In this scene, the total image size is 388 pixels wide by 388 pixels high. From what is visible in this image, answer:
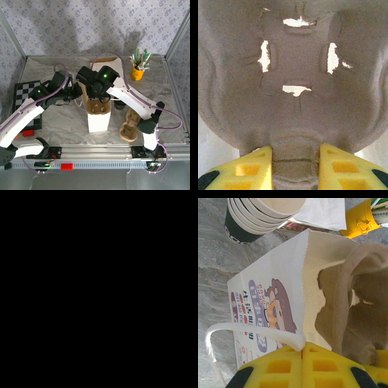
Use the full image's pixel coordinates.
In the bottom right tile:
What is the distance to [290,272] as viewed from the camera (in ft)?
0.33

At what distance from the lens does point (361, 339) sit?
14.4cm

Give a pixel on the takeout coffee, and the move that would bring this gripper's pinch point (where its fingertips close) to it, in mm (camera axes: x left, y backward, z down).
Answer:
(255, 219), offset (56, -121, -135)

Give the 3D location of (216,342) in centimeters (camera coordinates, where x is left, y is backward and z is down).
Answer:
(14.7, -30.3, 9.6)

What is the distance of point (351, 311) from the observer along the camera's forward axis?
18.0cm

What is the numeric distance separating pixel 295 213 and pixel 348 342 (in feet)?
0.54

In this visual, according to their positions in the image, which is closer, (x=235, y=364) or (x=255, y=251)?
(x=235, y=364)

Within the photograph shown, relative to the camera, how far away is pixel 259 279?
0.488 feet

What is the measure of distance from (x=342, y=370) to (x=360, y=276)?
12.9 cm

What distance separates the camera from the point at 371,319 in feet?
0.54

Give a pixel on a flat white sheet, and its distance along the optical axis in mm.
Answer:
(323, 214), 398 mm

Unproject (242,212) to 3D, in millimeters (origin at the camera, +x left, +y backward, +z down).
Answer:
(69, -213, -109)

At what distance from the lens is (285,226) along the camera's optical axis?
1.222 ft

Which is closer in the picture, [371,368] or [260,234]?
[371,368]

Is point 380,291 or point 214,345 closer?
point 380,291

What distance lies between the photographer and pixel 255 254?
1.159 ft

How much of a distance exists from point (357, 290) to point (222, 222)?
29.8cm

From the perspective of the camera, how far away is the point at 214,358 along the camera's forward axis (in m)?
0.30

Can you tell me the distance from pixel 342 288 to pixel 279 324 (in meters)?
0.06
